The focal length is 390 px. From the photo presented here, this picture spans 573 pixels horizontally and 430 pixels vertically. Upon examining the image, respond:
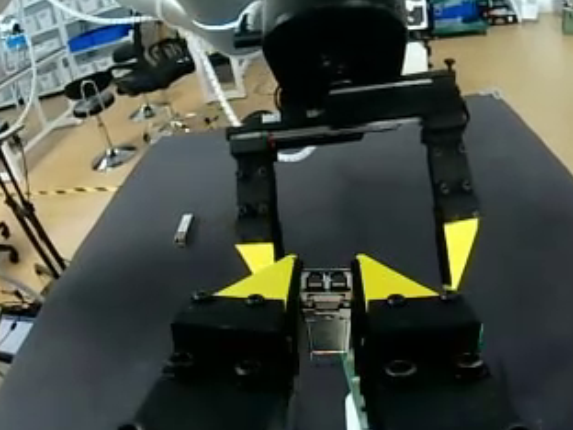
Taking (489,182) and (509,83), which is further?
(509,83)

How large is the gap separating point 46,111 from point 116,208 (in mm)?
4255

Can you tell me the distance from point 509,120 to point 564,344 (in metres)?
0.412

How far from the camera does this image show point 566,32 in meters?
2.772

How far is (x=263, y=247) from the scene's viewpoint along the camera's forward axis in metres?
0.208

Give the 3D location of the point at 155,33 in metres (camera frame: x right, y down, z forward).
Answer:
(-0.849, -1.062, 2.120)

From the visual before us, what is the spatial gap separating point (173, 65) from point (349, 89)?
2.131 meters

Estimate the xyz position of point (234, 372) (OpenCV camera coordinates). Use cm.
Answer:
(-1.2, 3.4, 7.8)

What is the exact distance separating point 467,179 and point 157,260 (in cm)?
38.8

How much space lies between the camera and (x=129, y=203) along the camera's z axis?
58.5cm

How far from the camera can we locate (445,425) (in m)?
0.057

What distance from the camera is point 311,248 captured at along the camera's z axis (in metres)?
0.434

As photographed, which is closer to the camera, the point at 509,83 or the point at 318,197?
the point at 318,197

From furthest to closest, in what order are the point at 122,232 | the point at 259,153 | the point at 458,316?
the point at 122,232
the point at 259,153
the point at 458,316

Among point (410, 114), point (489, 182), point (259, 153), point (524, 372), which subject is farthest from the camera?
point (489, 182)

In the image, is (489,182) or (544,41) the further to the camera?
(544,41)

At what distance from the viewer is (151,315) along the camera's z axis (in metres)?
0.398

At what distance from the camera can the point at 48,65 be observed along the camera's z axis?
401.1cm

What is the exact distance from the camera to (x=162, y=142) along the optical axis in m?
0.737

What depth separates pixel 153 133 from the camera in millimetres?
2775

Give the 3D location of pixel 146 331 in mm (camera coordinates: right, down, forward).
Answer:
(-149, 129, 382)

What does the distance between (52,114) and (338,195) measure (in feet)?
13.786

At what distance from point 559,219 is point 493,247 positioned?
0.298 ft
